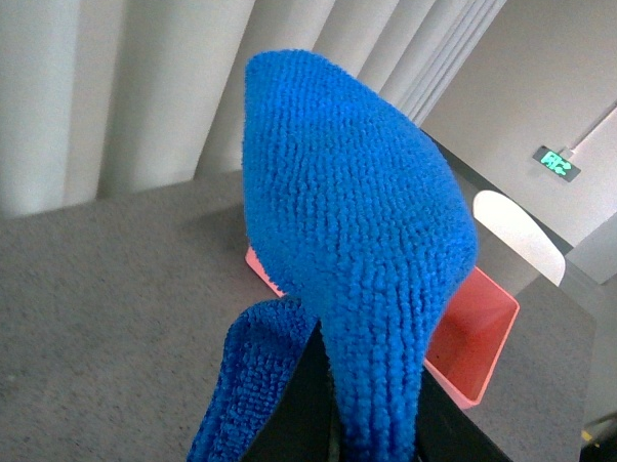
Query: depth from camera for pixel (362, 251)
Report lengths in centimetres. Number only.
Result: 7.9
Query: depth from camera for pixel (446, 222)
Report lengths in centimetres. Number only.
Result: 8.9
Query: depth from camera for pixel (10, 17)
Report lengths in centimetres. Number only.
Result: 32.4
Query: depth from camera for pixel (49, 115)
Report lengths in centimetres. Number only.
Result: 38.8
Query: depth from camera for pixel (74, 28)
Report lengths in centimetres. Number only.
Result: 33.8
